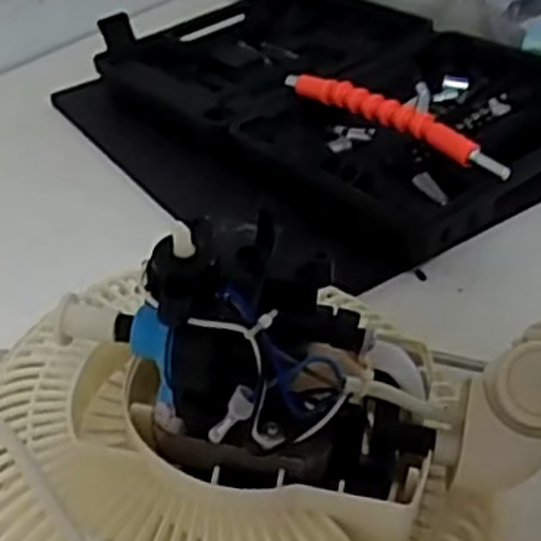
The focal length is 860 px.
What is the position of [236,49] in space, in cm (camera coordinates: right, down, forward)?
(-2.7, -17.5, 66.8)

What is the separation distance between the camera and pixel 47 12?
2.474 feet

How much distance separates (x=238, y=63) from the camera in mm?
651

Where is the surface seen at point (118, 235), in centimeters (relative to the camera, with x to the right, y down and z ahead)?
(-9.4, -2.2, 52.8)

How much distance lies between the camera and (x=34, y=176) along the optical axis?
576mm

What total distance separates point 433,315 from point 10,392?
237 millimetres

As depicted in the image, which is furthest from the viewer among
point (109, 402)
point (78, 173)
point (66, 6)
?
point (66, 6)

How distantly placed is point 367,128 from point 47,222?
0.694 feet

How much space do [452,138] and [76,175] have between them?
25.1 centimetres

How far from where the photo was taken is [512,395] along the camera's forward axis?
29.8 centimetres

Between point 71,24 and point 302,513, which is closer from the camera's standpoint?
point 302,513

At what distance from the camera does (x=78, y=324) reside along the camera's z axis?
0.913 feet

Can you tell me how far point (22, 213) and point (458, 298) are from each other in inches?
10.96

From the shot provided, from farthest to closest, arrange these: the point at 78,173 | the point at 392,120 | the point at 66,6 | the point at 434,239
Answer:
the point at 66,6 > the point at 78,173 > the point at 392,120 > the point at 434,239

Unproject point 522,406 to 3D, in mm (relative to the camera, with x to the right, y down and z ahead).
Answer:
(86, 46, 298)

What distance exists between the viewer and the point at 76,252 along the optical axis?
528 mm

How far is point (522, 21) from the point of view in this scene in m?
0.611

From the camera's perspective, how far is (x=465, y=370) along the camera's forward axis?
1.317 feet

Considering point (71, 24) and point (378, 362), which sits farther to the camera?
point (71, 24)

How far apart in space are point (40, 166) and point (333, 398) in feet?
1.238

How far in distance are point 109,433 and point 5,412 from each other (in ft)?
0.128

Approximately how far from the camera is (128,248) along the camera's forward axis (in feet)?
1.716

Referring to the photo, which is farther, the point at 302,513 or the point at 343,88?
the point at 343,88
